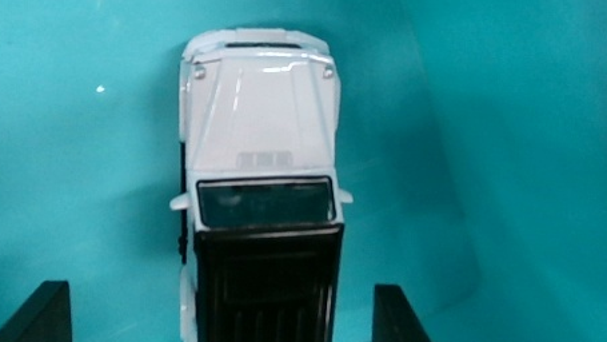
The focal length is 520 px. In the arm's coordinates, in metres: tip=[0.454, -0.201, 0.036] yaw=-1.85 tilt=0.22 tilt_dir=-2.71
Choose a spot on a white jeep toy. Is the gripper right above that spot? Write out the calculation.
White jeep toy: at (259, 186)
Spot straight below the gripper: (226, 295)
Gap right in the picture ≈ 0.011 m
Gap up in the picture ≈ 0.037 m
Picture right, in the arm's axes = (cos(yaw), sin(yaw)) = (cos(-1.85), sin(-1.85)) = (-0.276, -0.961)
Picture up, in the arm's axes = (-sin(yaw), cos(yaw)) = (0.961, -0.276)
Move = gap right × picture right + gap up × picture up = 0.011 × (-0.276, -0.961) + 0.037 × (0.961, -0.276) = (0.033, -0.021) m
Target = tip + move = (0.454, -0.201) + (0.033, -0.021) = (0.487, -0.222) m
Length of the move = √(0.033² + (-0.021)²) = 0.039 m
Lined up (within 0.02 m)? 0.039 ≥ 0.02, so no
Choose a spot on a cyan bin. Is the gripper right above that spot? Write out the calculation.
Cyan bin: at (524, 0)
Spot straight below the gripper: (226, 295)
Gap right in the picture ≈ 0.072 m
Gap up in the picture ≈ 0.093 m
Picture right, in the arm's axes = (cos(yaw), sin(yaw)) = (cos(-1.85), sin(-1.85)) = (-0.276, -0.961)
Picture up, in the arm's axes = (-sin(yaw), cos(yaw)) = (0.961, -0.276)
Move = gap right × picture right + gap up × picture up = 0.072 × (-0.276, -0.961) + 0.093 × (0.961, -0.276) = (0.070, -0.095) m
Target = tip + move = (0.454, -0.201) + (0.070, -0.095) = (0.524, -0.296) m
Length of the move = √(0.070² + (-0.095)²) = 0.118 m
Lined up (within 0.02 m)? 0.118 ≥ 0.02, so no
